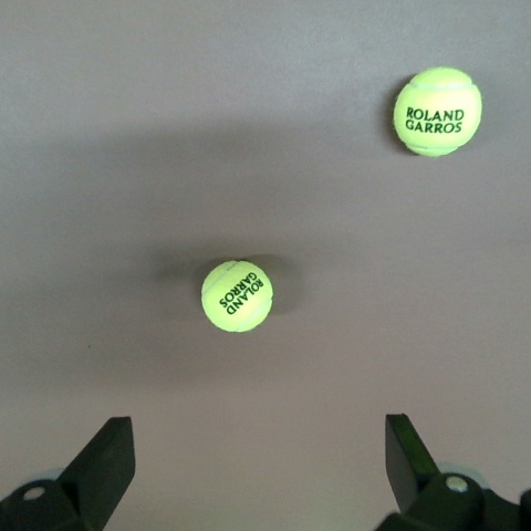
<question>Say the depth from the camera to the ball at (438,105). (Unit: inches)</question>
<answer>12.7 inches.</answer>
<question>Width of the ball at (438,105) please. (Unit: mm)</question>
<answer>That'd be about 65 millimetres.</answer>
